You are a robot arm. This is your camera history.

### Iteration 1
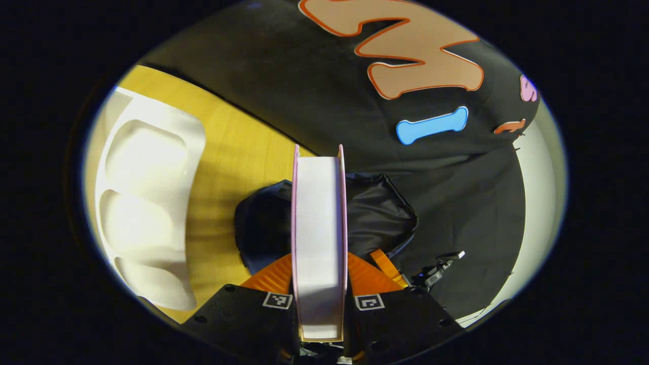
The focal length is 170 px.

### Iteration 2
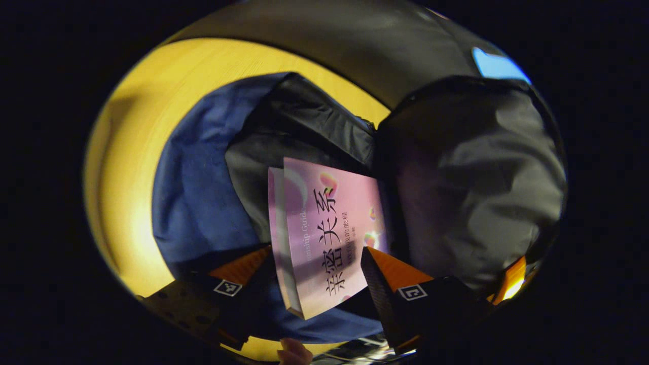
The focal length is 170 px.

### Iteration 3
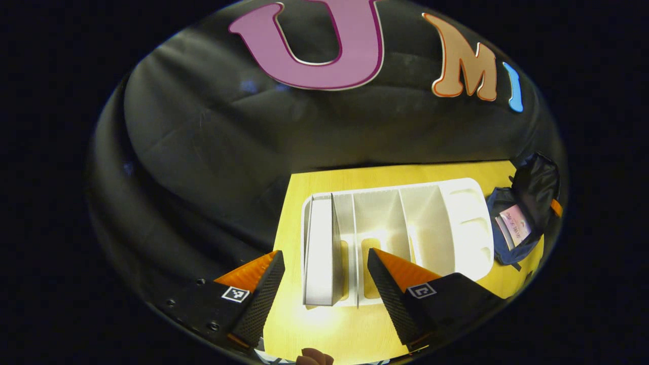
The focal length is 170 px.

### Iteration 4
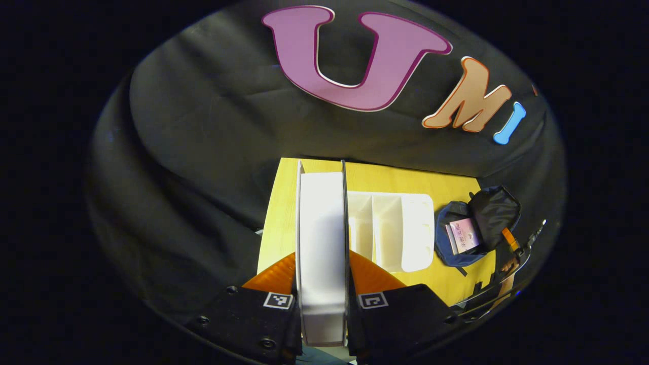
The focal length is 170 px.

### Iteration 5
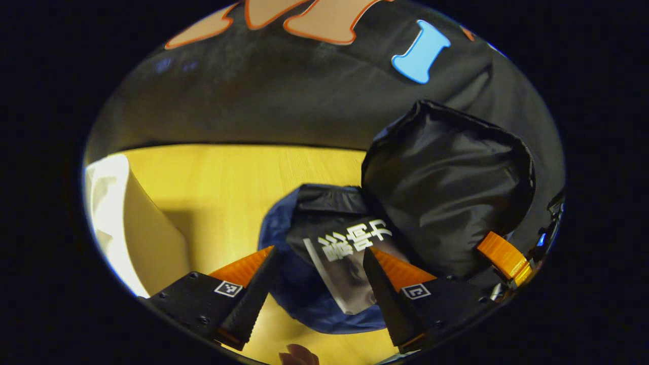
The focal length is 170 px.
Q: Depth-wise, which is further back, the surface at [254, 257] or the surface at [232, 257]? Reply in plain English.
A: the surface at [232, 257]
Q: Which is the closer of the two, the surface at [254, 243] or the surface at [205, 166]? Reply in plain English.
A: the surface at [254, 243]
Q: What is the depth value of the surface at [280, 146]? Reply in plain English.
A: Roughly 422 mm.
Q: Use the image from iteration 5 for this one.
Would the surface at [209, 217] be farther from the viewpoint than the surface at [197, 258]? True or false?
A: true
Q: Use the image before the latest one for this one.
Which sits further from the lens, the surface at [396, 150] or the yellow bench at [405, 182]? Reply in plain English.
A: Probably the yellow bench at [405, 182].
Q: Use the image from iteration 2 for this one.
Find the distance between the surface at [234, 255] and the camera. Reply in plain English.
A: 110 mm.
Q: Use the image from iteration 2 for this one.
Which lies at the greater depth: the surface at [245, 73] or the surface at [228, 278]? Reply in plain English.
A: It would be the surface at [245, 73].
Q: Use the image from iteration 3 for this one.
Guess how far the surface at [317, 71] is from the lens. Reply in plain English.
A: Its depth is about 232 mm.
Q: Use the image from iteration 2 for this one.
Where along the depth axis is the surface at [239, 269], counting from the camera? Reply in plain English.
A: 79 mm, roughly.
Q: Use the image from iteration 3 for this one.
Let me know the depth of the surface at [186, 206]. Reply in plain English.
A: The camera is 336 mm from the surface at [186, 206].
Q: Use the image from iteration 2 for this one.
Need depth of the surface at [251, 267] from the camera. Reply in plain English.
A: The surface at [251, 267] sits about 85 mm away.
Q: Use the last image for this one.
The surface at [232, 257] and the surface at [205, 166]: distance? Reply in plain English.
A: Somewhere around 222 mm.
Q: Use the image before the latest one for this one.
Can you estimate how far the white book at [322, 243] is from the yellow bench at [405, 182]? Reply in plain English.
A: They're about 627 mm apart.
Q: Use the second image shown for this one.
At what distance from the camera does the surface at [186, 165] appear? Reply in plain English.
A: I'd estimate 95 mm.
